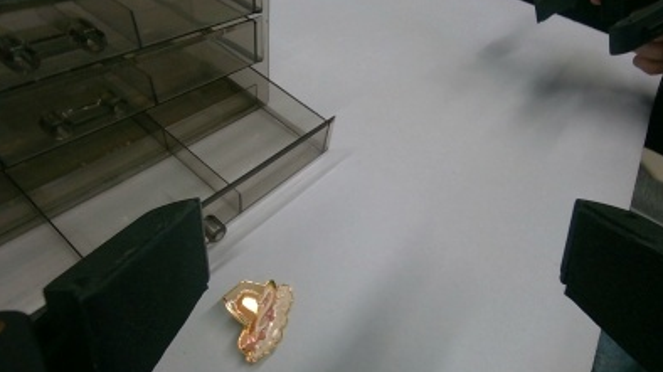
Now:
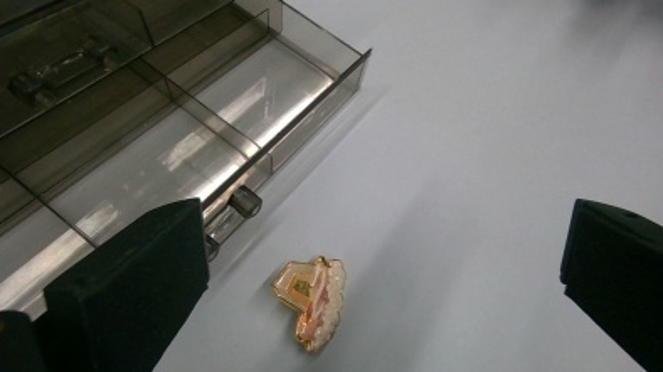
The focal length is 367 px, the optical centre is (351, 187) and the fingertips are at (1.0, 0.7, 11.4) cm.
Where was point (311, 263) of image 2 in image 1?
[261, 284]
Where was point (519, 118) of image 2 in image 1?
[468, 180]
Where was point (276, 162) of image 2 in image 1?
[245, 202]
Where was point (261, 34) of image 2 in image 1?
[250, 103]
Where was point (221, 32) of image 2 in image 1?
[215, 99]
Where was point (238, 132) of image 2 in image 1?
[220, 177]
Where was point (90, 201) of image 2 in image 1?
[86, 221]
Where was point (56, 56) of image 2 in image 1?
[79, 103]
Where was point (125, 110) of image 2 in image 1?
[126, 152]
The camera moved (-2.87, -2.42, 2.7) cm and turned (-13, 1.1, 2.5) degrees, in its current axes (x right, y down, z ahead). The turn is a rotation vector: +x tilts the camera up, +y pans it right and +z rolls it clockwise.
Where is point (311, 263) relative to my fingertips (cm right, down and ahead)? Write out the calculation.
Match in image 1: (261, 284)
Lens distortion: small
With the camera's turn undone = (261, 284) rotated by (13, -1.1, -2.5) degrees = (259, 203)
Shift in y = 203 − 263 = -60 px
Pixels from centre = 203 − 187 = 16 px
Depth = (focal length × move down − pixels from centre × move ahead) ÷ shift = (367 × (-2.42) − 16 × 2.7) ÷ (-60) = (-888.14 − 43.2) ÷ (-60) = -931.34 ÷ (-60) = 15.5 cm
Right of the camera = (x − centre x) × depth ÷ focal length = (311 − 351) × 15.5 ÷ 367 = -1.7 cm
Down from the camera = (y − centre y) × depth ÷ focal length = (263 − 187) × 15.5 ÷ 367 = 3.2 cm
Offset = (right, down, depth) − fingertips = (-1.7, 3.2, 15.5) − (1.0, 0.7, 11.4) = (-2.7, 2.5, 4.1) cm
Would the fingertips close on that exact spot? no
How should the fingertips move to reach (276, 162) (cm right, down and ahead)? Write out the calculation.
Match in image 1: (245, 202)
Lens distortion: small
With the camera's turn undone = (245, 202) rotated by (13, -1.1, -2.5) degrees = (235, 123)
Shift in x = 235 − 276 = -41 px
Pixels from centre = 235 − 351 = -116 px
Depth = (focal length × move right − pixels from centre × move ahead) ÷ shift = (367 × (-2.87) − (-116) × 2.7) ÷ (-41) = (-1053.29 − (-313.2)) ÷ (-41) = -740.09 ÷ (-41) = 18.1 cm
Right of the camera = (x − centre x) × depth ÷ focal length = (276 − 351) × 18.1 ÷ 367 = -3.7 cm
Down from the camera = (y − centre y) × depth ÷ focal length = (162 − 187) × 18.1 ÷ 367 = -1.2 cm
Offset = (right, down, depth) − fingertips = (-3.7, -1.2, 18.1) − (1.0, 0.7, 11.4) = (-4.7, -1.9, 6.7) cm
Would the fingertips close on that exact spot? no
